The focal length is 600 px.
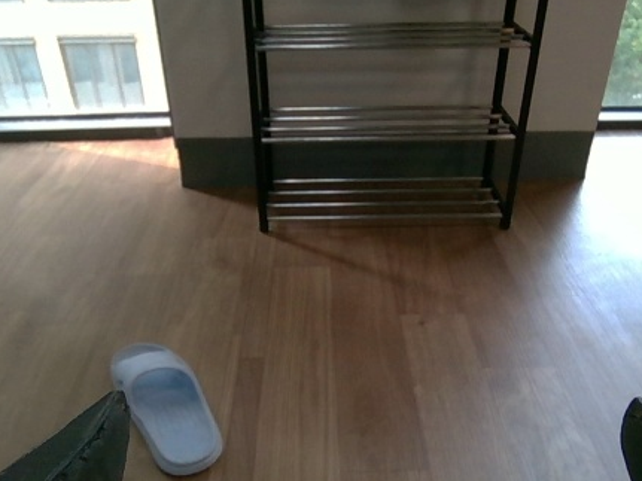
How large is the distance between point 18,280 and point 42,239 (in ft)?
0.52

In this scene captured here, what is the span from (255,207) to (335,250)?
0.26 metres

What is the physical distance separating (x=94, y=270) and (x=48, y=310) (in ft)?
0.44

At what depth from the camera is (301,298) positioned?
1001 mm

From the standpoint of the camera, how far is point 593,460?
69.3cm

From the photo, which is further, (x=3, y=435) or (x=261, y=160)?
(x=261, y=160)

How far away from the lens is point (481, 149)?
135.0 centimetres

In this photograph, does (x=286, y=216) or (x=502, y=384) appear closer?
(x=502, y=384)

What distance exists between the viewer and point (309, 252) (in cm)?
114.4

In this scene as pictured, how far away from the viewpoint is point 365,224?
4.108 ft

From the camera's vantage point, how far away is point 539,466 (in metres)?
0.69

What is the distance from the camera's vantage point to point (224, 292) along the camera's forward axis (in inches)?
40.14

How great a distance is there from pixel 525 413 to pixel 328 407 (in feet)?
0.85

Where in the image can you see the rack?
(388, 125)

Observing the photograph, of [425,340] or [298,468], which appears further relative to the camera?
[425,340]

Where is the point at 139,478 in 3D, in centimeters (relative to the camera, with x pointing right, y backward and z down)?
(-21.5, -68.4, 28.1)

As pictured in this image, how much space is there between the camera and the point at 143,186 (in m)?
1.43

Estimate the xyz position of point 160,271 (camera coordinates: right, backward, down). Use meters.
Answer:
(-0.292, -1.081, 0.058)
